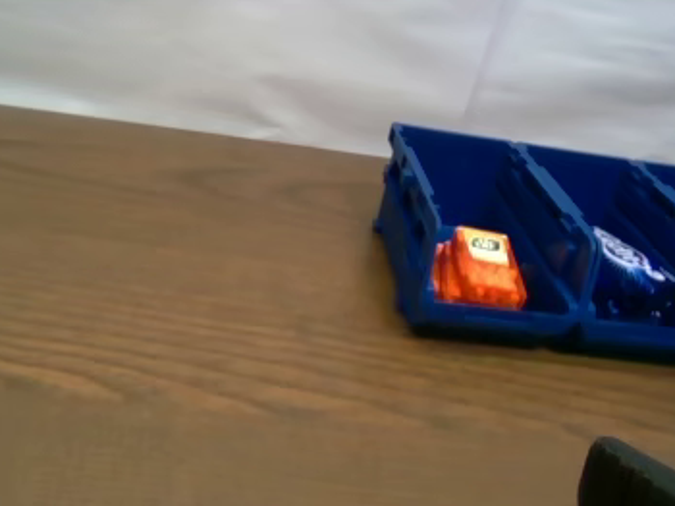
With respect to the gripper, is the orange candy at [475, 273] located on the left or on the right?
right

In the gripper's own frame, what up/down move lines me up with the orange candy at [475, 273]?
down 115 mm

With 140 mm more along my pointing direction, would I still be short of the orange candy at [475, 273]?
yes

